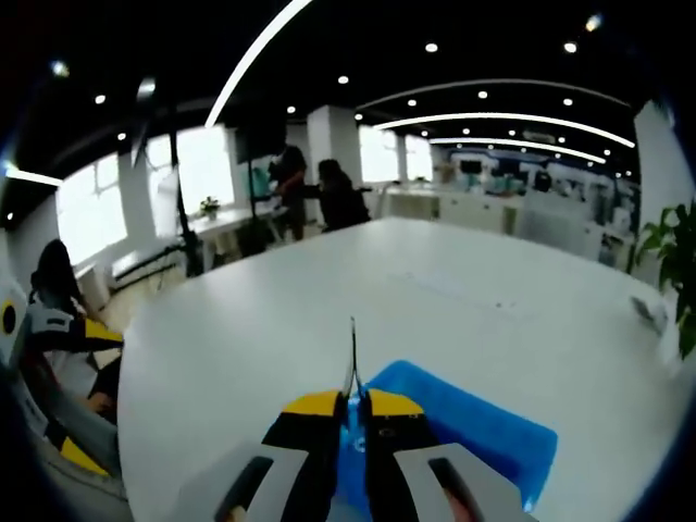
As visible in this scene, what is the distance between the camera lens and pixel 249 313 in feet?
1.296

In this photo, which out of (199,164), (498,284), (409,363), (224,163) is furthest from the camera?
(224,163)

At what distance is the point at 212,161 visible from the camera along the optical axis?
10.884 feet

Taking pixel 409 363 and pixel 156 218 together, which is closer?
pixel 409 363

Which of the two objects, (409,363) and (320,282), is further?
(320,282)

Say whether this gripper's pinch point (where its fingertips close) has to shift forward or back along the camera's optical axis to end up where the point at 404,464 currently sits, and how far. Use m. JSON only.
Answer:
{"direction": "back", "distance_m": 0.078}

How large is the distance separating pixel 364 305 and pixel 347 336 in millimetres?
88

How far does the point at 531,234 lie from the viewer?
108.1 cm

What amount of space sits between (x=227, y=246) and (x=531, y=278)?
3.109 meters

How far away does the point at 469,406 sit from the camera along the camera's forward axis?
150 millimetres

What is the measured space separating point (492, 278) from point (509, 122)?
534.6 centimetres

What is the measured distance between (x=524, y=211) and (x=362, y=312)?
134.8 centimetres

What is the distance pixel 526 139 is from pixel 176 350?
589.1cm

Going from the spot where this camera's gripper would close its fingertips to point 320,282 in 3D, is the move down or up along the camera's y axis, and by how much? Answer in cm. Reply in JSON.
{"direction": "up", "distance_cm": 5.2}

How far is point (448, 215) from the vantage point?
7.987 feet

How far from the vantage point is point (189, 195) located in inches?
127.05

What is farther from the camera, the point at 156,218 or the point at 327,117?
the point at 327,117

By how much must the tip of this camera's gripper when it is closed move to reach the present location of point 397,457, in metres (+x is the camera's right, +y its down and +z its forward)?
(0.009, -0.010, -0.075)

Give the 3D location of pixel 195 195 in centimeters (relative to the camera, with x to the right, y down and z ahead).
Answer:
(-281.1, -149.4, 329.7)

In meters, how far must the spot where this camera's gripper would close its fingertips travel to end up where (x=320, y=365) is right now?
0.161

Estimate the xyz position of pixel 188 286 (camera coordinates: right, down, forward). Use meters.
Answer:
(-0.460, 0.025, 0.540)

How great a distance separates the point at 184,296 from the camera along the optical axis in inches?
18.94

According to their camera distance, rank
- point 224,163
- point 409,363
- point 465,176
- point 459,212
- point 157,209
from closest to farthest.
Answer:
point 409,363 → point 157,209 → point 459,212 → point 224,163 → point 465,176

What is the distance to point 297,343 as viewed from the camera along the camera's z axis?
316mm

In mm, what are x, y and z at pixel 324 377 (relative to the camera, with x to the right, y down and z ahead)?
(-31, 118, 254)

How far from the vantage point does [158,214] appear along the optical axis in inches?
26.66

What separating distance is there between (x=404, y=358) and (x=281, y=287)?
31.4 centimetres
